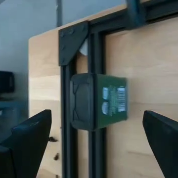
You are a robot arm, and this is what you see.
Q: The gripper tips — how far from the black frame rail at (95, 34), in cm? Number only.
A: 15.6
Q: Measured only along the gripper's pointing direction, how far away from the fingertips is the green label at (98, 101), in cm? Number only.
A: 5.0
